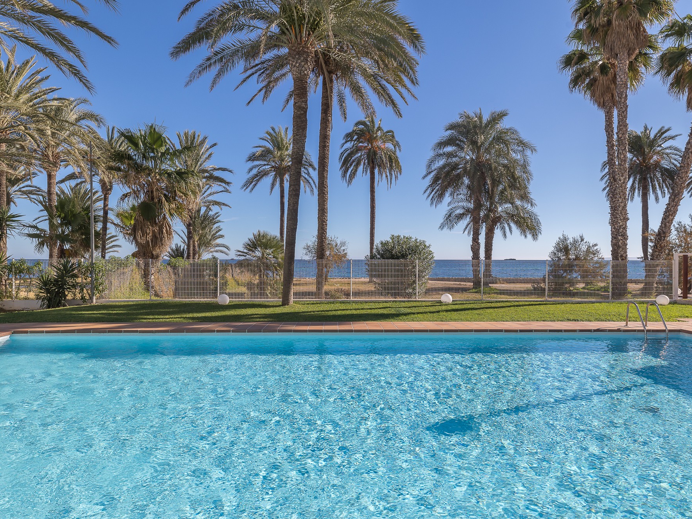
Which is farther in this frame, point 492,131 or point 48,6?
point 492,131

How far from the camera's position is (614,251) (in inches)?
742

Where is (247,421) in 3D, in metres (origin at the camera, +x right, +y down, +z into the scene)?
(-1.26, 2.06, 5.17)

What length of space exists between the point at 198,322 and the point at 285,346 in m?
3.59

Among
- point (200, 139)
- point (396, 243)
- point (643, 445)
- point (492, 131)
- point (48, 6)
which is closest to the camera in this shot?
point (643, 445)

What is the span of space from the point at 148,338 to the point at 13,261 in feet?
32.6

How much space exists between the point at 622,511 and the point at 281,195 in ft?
90.5

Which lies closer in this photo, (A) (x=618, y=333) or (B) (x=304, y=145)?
(A) (x=618, y=333)

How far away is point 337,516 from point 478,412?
2.88 metres

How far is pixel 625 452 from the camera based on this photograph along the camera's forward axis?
14.1 feet

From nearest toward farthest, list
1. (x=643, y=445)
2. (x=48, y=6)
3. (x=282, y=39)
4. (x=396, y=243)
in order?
(x=643, y=445) < (x=48, y=6) < (x=282, y=39) < (x=396, y=243)

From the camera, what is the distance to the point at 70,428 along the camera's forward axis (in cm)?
490

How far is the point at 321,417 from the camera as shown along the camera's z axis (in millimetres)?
5306

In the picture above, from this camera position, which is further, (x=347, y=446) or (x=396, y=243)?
(x=396, y=243)

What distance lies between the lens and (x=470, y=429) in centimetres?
493

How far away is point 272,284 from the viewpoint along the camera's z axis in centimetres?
1698

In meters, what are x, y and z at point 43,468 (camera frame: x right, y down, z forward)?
(-2.99, 2.06, 4.01)

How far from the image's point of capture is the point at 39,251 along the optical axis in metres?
20.4

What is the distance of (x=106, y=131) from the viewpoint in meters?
23.0

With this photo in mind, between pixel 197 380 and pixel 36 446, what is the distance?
253cm

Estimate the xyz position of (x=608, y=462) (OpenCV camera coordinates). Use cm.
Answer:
(266, 206, 411)

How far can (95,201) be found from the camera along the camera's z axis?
77.1 feet

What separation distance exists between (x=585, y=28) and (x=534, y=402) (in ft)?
68.8
